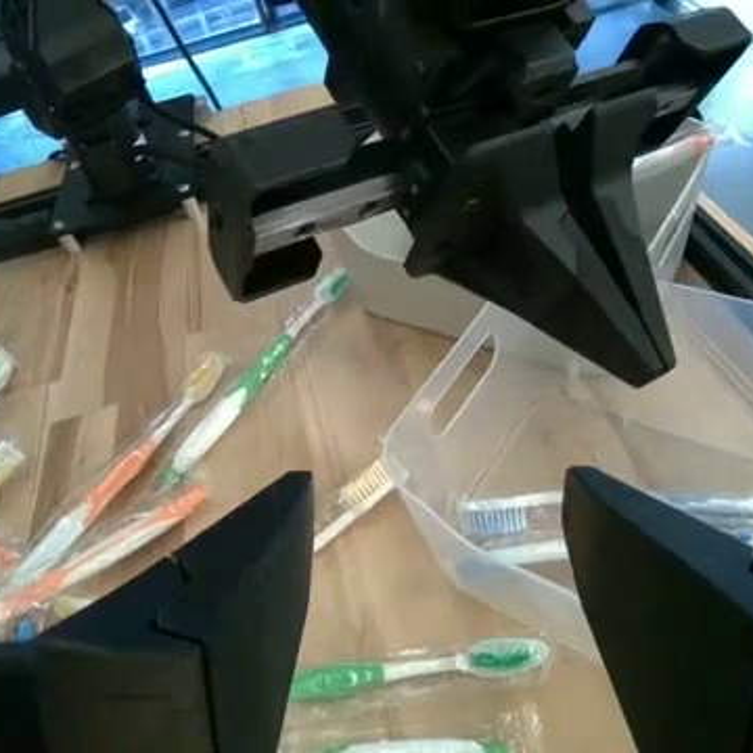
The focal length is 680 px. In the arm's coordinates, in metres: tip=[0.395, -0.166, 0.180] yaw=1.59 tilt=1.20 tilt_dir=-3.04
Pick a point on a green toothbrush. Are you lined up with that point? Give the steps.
Green toothbrush: pixel (500, 657)
Going straight down, the gripper lands: below the image
Offset right in the image ≈ -0.001 m
Offset up in the image ≈ 0.051 m
Image right, in the arm's axes = (cos(yaw), sin(yaw)) = (cos(1.59), sin(1.59)) = (-0.019, 1.000)
Image up, in the arm's axes = (-sin(yaw), cos(yaw)) = (-1.000, -0.019)
Move = offset right × image right + offset up × image up = -0.001 × (-0.019, 1.000) + 0.051 × (-1.000, -0.019) = (-0.051, -0.002) m
Target = tip + move = (0.395, -0.166) + (-0.051, -0.002) = (0.344, -0.168) m
Distance to move = √((-0.051)² + (-0.002)²) = 0.051 m
Lined up (within 0.02 m)? 0.051 ≥ 0.02, so no
